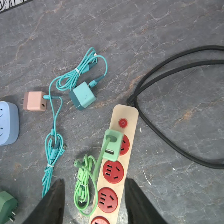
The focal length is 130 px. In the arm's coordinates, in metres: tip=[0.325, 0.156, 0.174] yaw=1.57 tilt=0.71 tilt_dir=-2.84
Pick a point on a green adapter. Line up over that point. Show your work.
Green adapter: pixel (111, 144)
Going straight down, the gripper lands at: (114, 160)
Offset right in the picture ≈ 0.002 m
Offset up in the picture ≈ 0.025 m
Picture right, in the arm's axes = (cos(yaw), sin(yaw)) = (cos(1.57), sin(1.57)) = (0.001, 1.000)
Picture up, in the arm's axes = (-sin(yaw), cos(yaw)) = (-1.000, 0.001)
Move = offset right × picture right + offset up × picture up = 0.002 × (0.001, 1.000) + 0.025 × (-1.000, 0.001) = (-0.025, 0.002) m
Target = tip + move = (0.325, 0.156) + (-0.025, 0.002) = (0.300, 0.158) m
Distance to move = √((-0.025)² + 0.002²) = 0.025 m
Already lined up (within 0.02 m)? 0.025 ≥ 0.02, so no
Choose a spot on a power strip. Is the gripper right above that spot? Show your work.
Power strip: pixel (123, 115)
Going straight down, the gripper lands at: (114, 160)
Offset right in the picture ≈ 0.019 m
Offset up in the picture ≈ 0.073 m
Picture right, in the arm's axes = (cos(yaw), sin(yaw)) = (cos(1.57), sin(1.57)) = (0.001, 1.000)
Picture up, in the arm's axes = (-sin(yaw), cos(yaw)) = (-1.000, 0.001)
Move = offset right × picture right + offset up × picture up = 0.019 × (0.001, 1.000) + 0.073 × (-1.000, 0.001) = (-0.073, 0.019) m
Target = tip + move = (0.325, 0.156) + (-0.073, 0.019) = (0.252, 0.175) m
Distance to move = √((-0.073)² + 0.019²) = 0.075 m
Lined up (within 0.02 m)? 0.075 ≥ 0.02, so no
